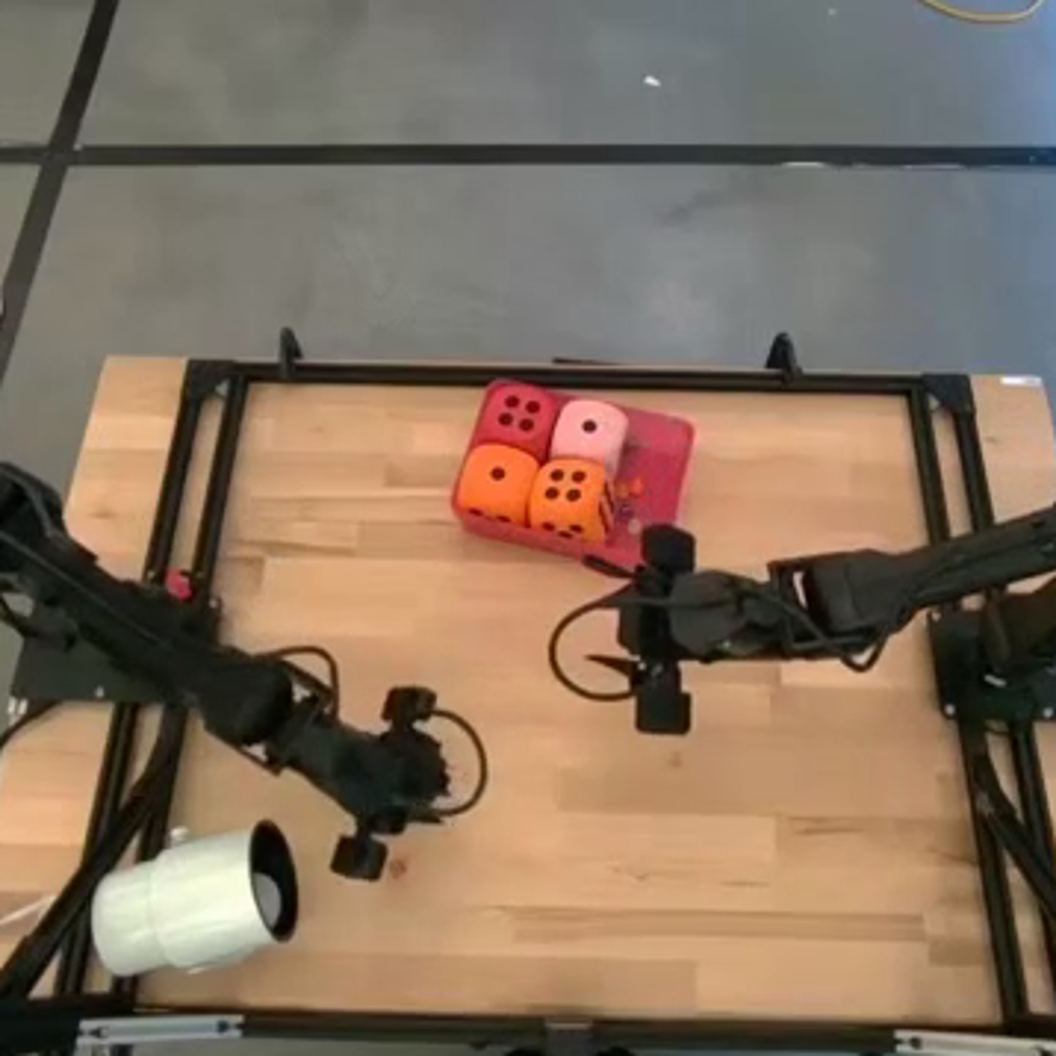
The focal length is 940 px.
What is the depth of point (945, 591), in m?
0.704
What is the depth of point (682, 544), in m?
0.862
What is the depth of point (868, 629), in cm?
72.8
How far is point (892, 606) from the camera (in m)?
0.716
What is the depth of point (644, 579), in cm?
85.9
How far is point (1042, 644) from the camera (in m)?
0.885
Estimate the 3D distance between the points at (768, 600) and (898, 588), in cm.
9.9
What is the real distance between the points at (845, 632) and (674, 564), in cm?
17.4
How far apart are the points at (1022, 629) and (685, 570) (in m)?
0.330
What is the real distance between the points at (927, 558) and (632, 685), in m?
0.272
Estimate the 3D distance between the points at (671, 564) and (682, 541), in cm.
3.1
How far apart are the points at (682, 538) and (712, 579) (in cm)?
14.0
